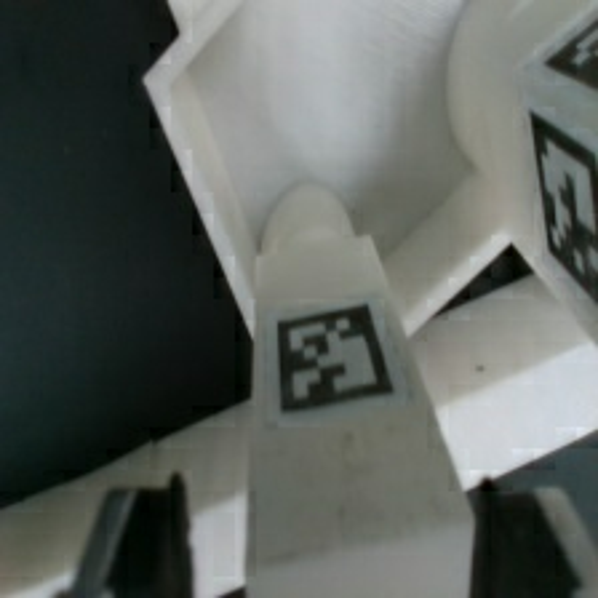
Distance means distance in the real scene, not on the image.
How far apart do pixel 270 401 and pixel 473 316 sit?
95 millimetres

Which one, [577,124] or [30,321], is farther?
[30,321]

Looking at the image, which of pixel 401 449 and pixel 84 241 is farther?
pixel 84 241

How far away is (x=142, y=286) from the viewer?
0.464 feet

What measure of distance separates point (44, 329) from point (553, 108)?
0.151m

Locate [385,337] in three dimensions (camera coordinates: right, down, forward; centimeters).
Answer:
(1.7, 0.5, 8.6)

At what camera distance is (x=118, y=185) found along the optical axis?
0.133 meters

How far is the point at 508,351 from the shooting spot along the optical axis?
13.5 cm

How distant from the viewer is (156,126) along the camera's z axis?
0.425 feet

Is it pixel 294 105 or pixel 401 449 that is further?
pixel 294 105

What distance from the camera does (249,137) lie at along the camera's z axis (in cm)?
13.2

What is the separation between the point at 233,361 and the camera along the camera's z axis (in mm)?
151

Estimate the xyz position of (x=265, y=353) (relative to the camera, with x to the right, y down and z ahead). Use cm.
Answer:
(-0.8, 0.7, 8.6)

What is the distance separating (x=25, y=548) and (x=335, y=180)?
0.126 metres

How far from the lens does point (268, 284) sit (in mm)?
103

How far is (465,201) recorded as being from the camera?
135 mm

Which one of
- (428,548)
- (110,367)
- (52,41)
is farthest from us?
(110,367)

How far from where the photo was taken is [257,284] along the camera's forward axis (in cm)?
10.4

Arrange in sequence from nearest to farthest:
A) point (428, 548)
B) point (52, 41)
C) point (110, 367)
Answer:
point (428, 548)
point (52, 41)
point (110, 367)

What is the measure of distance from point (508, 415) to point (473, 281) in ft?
0.101

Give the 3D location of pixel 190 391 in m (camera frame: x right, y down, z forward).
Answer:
(-0.040, 0.020, 0.152)

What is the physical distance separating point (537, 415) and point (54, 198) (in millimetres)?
156

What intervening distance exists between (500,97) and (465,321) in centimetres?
5.4
